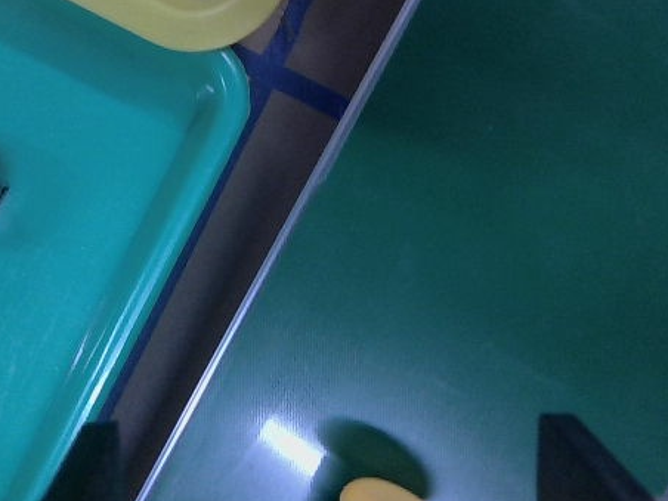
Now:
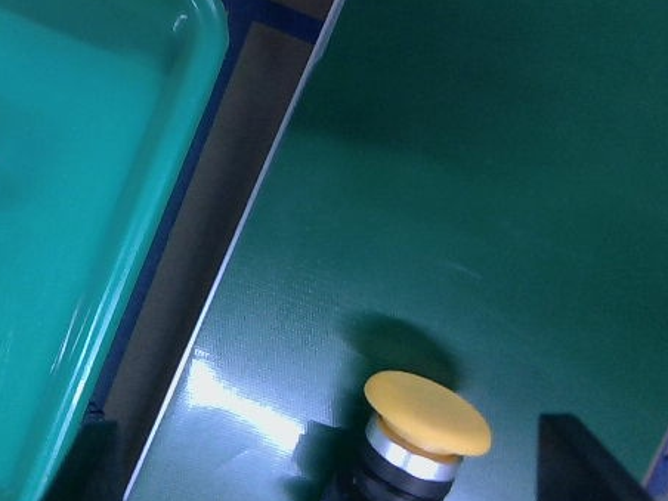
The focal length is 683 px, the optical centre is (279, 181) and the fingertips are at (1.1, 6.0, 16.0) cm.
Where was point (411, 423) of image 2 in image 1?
out of view
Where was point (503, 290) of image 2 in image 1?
[481, 410]
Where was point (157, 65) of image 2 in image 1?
[177, 124]
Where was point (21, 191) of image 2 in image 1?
[33, 234]
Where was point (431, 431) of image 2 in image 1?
out of view
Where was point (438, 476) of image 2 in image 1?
out of view
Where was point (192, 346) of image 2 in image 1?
[199, 397]
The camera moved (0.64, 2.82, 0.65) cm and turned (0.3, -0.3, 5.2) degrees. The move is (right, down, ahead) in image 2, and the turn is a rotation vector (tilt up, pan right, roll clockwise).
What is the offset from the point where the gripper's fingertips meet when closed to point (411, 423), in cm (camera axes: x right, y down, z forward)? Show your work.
Match in image 1: out of view, so can't triangulate
Estimated depth ≈ 19.7 cm
Right of the camera = (x - centre x) × depth / focal length = (411 - 279) × 19.7 / 683 = 3.8 cm
Down from the camera = (y - centre y) × depth / focal length = (423 - 181) × 19.7 / 683 = 7.0 cm
From the fingertips = (right, down, depth) - fingertips = (3.8, 7.0, 19.7) - (1.1, 6.0, 16.0) = (2.7, 1.0, 3.7) cm
Would the fingertips close on that exact spot? no
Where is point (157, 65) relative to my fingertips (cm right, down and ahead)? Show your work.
Match in image 1: (177, 124)
Lens distortion: small
Corrected for the turn = (177, 124) rotated by (-0.3, 0.3, -5.2) degrees = (176, 137)
Disparity in y = 137 - 65 = 72 px
Pixels from centre = 137 - 181 = -44 px
Depth = (focal length × move down - pixels from centre × move ahead) / disparity = (683 × 2.82 - (-44) × 0.65) / 72 = (1926.06 - (-28.6)) / 72 = 1954.66 / 72 = 27.1 cm
Right of the camera = (x - centre x) × depth / focal length = (157 - 279) × 27.1 / 683 = -4.8 cm
Down from the camera = (y - centre y) × depth / focal length = (65 - 181) × 27.1 / 683 = -4.6 cm
From the fingertips = (right, down, depth) - fingertips = (-4.8, -4.6, 27.1) - (1.1, 6.0, 16.0) = (-5.9, -10.6, 11.1) cm
Would the fingertips close on that exact spot? no
